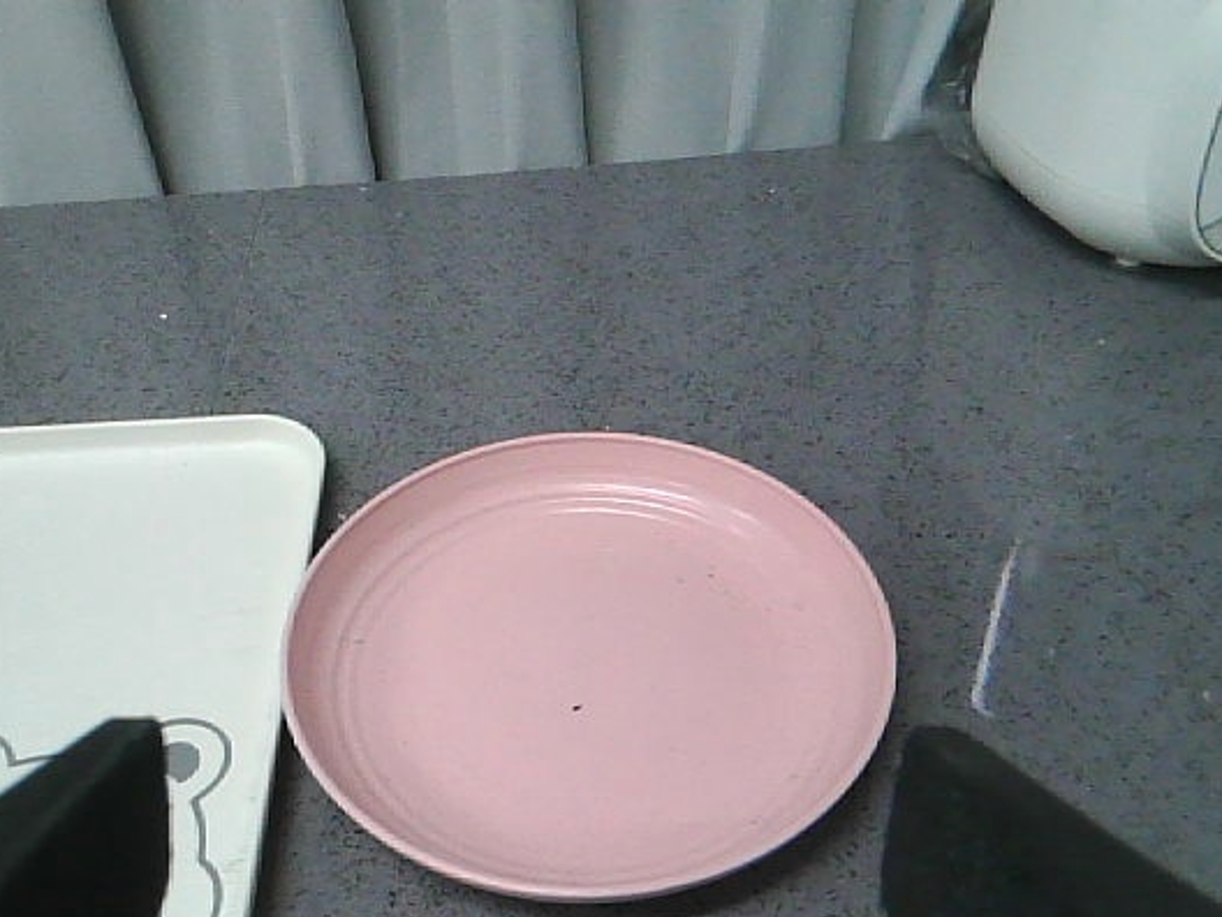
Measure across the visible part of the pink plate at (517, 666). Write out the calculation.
Real size: about 19.0 cm
Edges: (285, 666), (894, 666)
Size in the image = 894 - 285 = 609 px
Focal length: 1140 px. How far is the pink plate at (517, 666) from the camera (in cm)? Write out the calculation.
Distance from the camera = focal length * real size / size in the image = 1140 * 19.0 / 609 = 35.6 cm
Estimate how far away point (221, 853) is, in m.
0.337
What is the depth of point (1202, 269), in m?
0.570
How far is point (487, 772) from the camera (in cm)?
35.6
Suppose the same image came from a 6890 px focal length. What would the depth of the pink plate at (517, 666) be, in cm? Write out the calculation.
Distance from the camera = focal length * real size / size in the image = 6890 * 19.0 / 609 = 215.0 cm
